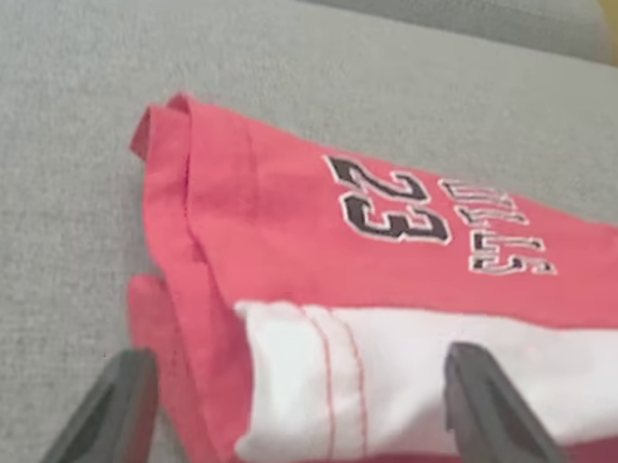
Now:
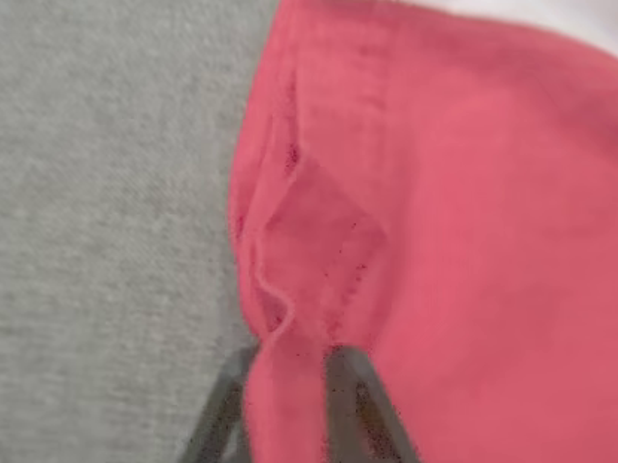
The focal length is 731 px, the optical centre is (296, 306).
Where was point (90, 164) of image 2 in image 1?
out of view
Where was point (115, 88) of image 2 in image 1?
out of view
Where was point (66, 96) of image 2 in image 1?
out of view
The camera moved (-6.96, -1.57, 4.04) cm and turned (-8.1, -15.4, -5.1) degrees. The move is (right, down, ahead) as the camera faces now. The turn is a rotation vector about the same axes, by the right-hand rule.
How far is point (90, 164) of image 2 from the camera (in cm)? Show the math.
Match in image 1: out of view, so can't triangulate
Estimated depth ≈ 13.1 cm
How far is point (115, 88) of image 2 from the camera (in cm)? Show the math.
Match in image 1: out of view, so can't triangulate
Estimated depth ≈ 14.3 cm
